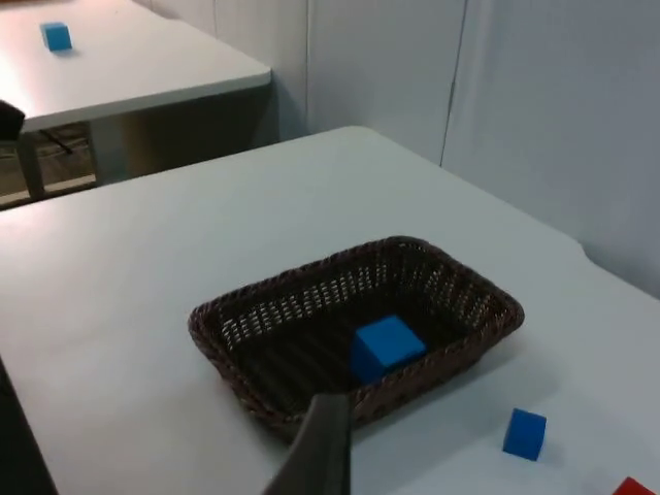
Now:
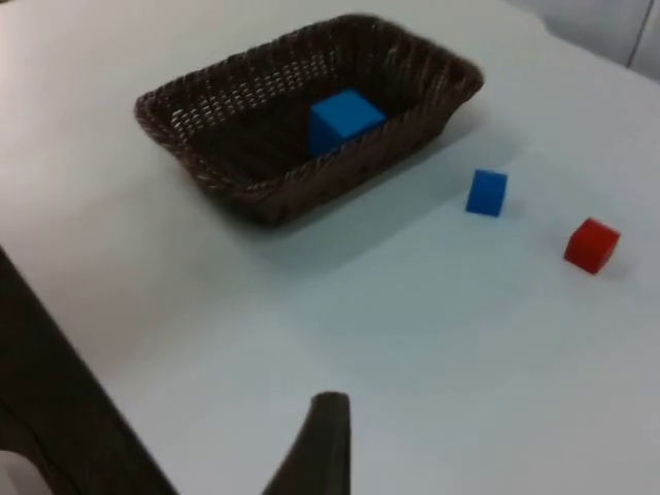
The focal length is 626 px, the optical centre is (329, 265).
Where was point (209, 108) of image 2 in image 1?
[258, 318]
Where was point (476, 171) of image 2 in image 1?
[515, 410]
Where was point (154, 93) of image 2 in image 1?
[209, 304]
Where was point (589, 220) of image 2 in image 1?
[629, 479]
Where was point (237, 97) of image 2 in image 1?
[285, 308]
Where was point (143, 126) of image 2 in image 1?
[195, 340]
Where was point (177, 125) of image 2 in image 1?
[226, 334]
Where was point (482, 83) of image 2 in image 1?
[522, 320]
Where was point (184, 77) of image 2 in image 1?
[238, 291]
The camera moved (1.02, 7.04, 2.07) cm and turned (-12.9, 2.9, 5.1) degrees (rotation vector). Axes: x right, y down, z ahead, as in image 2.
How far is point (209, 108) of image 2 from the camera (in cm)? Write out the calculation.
Match in image 1: (258, 318)
Lens distortion: small
With the camera's turn undone = (258, 318) rotated by (12.9, -2.9, -5.1) degrees = (224, 184)
Disparity in y = 184 - 108 = 76 px
Pixels from centre = 184 - 265 = -81 px
Depth = (focal length * move down - pixels from centre * move ahead) / disparity = (626 * 7.04 - (-81) * 2.07) / 76 = (4407.04 - (-167.67)) / 76 = 4574.71 / 76 = 60.2 cm
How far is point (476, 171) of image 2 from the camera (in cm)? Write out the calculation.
Match in image 1: (515, 410)
Lens distortion: small
With the camera's turn undone = (515, 410) rotated by (12.9, -2.9, -5.1) degrees = (483, 251)
Disparity in y = 251 - 171 = 80 px
Pixels from centre = 251 - 265 = -14 px
Depth = (focal length * move down - pixels from centre * move ahead) / disparity = (626 * 7.04 - (-14) * 2.07) / 80 = (4407.04 - (-28.98)) / 80 = 4436.02 / 80 = 55.5 cm
